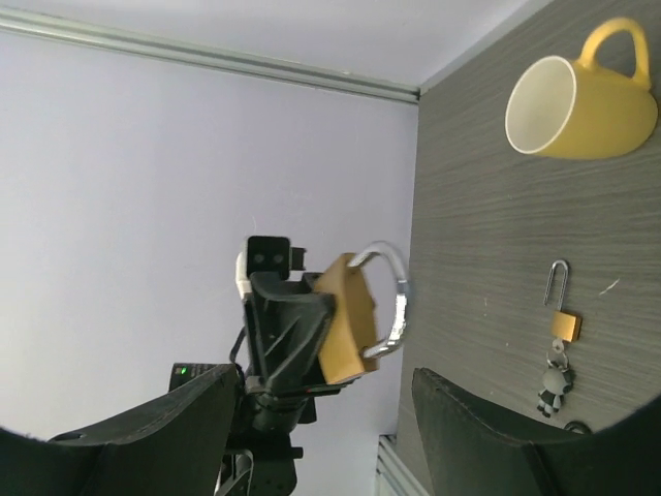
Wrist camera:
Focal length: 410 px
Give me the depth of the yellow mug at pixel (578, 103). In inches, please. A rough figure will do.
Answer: Roughly 12in from the viewpoint.
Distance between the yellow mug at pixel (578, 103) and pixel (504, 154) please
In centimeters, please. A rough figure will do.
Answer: Around 22cm.
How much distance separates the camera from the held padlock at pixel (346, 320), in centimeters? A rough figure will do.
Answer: I'd say 20cm.
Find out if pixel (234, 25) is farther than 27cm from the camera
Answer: yes
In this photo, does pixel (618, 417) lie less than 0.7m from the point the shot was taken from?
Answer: yes
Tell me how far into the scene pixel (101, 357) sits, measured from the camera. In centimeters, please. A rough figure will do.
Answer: The camera is 68cm from pixel (101, 357).
